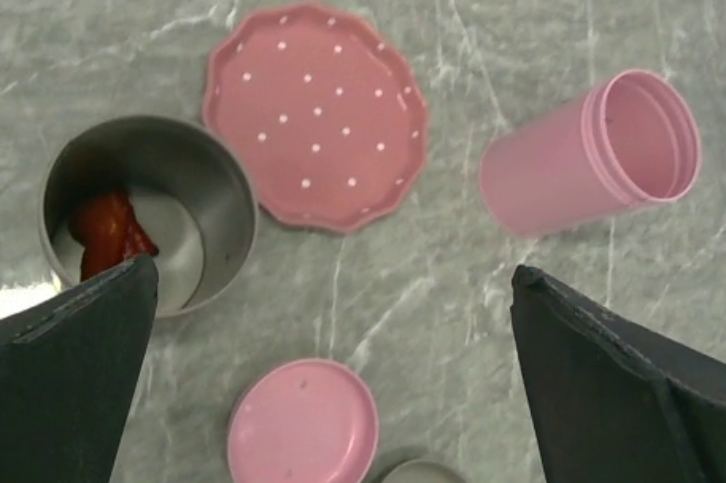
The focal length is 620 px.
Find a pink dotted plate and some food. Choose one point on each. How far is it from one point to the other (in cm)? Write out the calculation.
Pink dotted plate: at (315, 102), depth ≈ 52.5 cm
Food: at (110, 234), depth ≈ 41.1 cm
Offset across the image ≈ 16.6 cm
Depth offset = 52.5 − 41.1 = 11.4 cm
Total distance = √(offset across the image² + depth offset²) = √(16.6² + 11.4²) = 20.1 cm
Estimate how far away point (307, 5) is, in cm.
52.9
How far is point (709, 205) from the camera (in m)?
0.720
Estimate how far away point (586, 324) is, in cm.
10.4
